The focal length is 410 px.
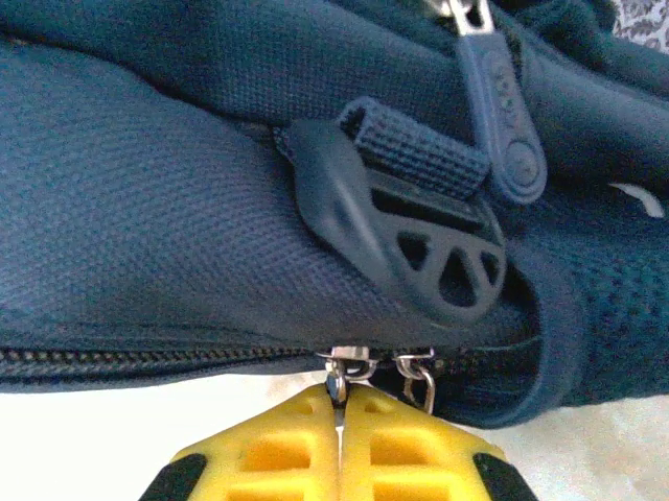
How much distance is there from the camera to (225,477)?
2.28 inches

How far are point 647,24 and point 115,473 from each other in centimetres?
46.8

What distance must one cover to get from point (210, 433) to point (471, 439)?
0.181 meters

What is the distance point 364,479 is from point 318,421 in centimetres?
1.8

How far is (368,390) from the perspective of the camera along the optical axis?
0.283ft

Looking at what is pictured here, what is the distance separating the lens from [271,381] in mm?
223

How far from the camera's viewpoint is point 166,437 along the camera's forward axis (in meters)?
0.213

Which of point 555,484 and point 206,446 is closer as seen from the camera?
point 206,446

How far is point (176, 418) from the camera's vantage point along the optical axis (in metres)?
0.218

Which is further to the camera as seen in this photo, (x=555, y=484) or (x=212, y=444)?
(x=555, y=484)

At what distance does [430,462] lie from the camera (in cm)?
6.7

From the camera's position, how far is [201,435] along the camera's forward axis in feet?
0.698

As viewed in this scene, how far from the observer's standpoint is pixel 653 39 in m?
0.315

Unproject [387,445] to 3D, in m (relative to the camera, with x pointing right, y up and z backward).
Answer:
(0.009, -0.033, -0.071)

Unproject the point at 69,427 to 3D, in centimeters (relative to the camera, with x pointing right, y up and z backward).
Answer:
(-14.1, -9.2, -21.6)

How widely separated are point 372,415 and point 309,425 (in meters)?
0.012

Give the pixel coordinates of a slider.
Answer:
(350, 361)
